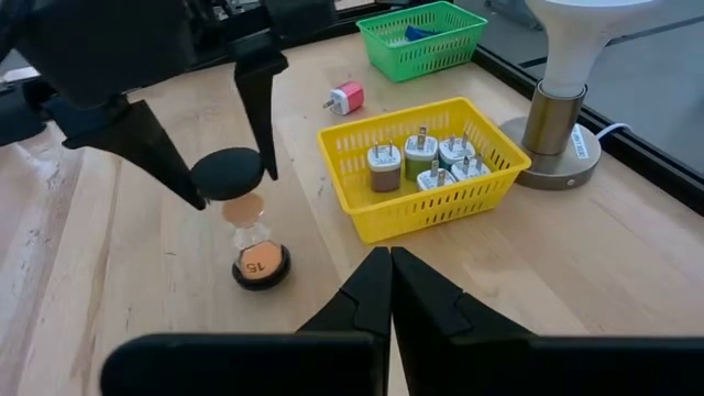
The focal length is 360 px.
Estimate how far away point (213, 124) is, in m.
0.459
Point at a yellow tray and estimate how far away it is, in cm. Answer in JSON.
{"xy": [389, 213], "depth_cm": 27.3}
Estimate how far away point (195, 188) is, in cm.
22.3
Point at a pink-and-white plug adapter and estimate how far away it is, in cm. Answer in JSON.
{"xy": [345, 100], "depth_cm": 43.1}
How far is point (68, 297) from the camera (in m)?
0.292
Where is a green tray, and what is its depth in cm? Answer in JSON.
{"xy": [407, 59], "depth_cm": 46.9}
